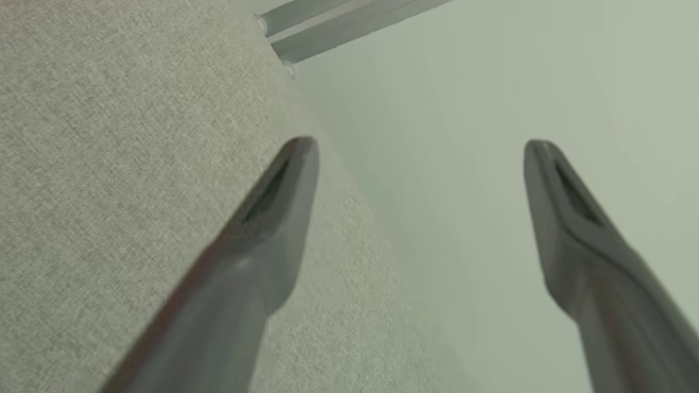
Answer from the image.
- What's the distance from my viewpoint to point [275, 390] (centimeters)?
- approximately 27.4 centimeters
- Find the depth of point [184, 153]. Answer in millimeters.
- approximately 263 millimeters
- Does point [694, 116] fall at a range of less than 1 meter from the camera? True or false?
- true
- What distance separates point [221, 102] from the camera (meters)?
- approximately 0.304 meters
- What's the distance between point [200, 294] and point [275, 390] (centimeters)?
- approximately 21.7 centimeters
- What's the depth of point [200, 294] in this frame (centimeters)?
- approximately 7.3 centimeters
